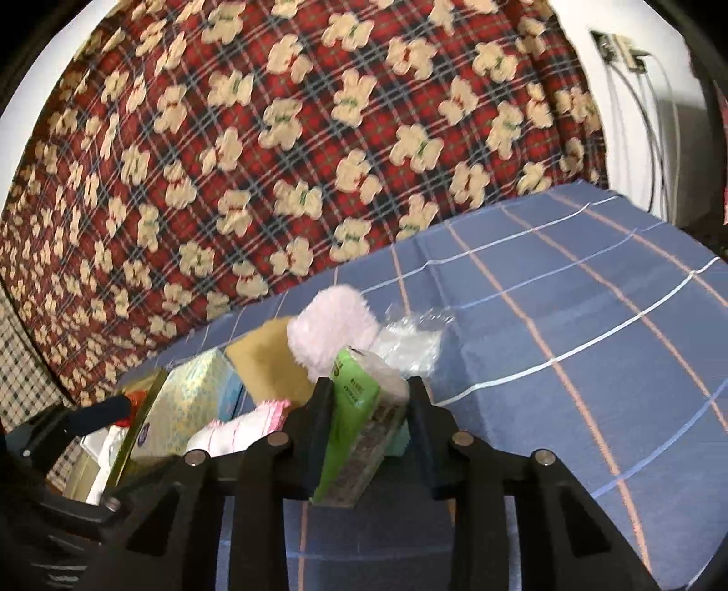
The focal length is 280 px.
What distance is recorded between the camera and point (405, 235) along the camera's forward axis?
1.352 feet

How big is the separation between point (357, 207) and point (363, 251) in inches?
2.77

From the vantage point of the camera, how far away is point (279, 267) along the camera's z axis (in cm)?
43.2

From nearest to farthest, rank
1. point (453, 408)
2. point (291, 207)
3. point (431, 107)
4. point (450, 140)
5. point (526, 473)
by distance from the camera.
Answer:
point (526, 473), point (453, 408), point (431, 107), point (450, 140), point (291, 207)

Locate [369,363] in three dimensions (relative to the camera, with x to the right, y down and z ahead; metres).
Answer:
(0.001, 0.022, 0.121)

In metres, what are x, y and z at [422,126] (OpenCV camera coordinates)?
(0.075, -0.253, 0.313)

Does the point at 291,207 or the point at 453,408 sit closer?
the point at 453,408

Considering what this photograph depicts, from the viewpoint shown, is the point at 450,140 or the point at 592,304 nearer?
the point at 592,304

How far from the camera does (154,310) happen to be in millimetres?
439

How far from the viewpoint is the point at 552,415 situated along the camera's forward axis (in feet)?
0.41

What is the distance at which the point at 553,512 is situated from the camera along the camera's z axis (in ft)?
0.14

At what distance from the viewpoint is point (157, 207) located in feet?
1.07

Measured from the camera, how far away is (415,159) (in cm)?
34.3

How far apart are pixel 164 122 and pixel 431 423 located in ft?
1.56

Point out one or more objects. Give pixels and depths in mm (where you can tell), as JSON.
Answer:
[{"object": "green tissue pack", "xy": [353, 423], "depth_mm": 99}, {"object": "crinkly clear plastic bag", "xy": [410, 341]}, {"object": "fluffy pink puff", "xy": [332, 332], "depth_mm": 185}, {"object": "blue checked tablecloth", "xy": [569, 328], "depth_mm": 163}, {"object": "tan sponge", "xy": [269, 364], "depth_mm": 188}, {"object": "rolled white-and-pink cloth", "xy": [237, 430], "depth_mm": 154}]

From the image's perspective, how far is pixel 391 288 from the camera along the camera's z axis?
0.31 m

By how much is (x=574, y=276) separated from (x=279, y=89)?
0.41m

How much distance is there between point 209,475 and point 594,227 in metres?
0.38
